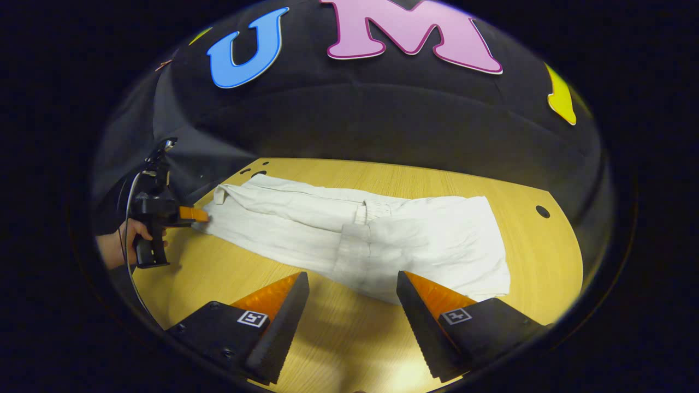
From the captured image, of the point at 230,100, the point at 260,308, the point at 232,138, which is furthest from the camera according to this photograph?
the point at 232,138

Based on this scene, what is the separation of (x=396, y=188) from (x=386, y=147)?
131mm

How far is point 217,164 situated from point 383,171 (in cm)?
70.2

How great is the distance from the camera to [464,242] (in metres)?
0.206

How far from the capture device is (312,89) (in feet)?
1.073

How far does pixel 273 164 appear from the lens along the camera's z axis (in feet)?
1.862

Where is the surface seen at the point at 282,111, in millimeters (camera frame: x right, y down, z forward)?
(-190, -283, 398)

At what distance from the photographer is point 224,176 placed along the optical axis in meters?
0.623

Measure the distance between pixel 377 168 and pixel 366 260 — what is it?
0.318 meters

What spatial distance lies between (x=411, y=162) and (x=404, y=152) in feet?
0.129

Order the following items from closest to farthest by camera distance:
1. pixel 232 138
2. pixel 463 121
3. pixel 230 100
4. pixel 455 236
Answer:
pixel 455 236 < pixel 463 121 < pixel 230 100 < pixel 232 138

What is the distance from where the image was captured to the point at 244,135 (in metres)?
0.505

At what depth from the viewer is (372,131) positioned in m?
0.392

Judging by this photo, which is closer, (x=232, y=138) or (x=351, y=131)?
(x=351, y=131)

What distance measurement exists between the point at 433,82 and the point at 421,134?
148 millimetres

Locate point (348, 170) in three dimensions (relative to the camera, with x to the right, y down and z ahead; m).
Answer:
(-0.006, -0.093, 0.466)

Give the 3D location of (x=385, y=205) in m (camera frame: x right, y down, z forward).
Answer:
(0.061, 0.009, 0.296)

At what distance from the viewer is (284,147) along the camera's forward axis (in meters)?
0.522

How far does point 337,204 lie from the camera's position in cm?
31.6

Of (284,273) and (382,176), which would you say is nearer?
(284,273)

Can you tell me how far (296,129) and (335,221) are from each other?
1.116 ft

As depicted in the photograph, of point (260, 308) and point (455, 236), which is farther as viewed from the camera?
point (455, 236)

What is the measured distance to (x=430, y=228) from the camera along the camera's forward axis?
0.239m
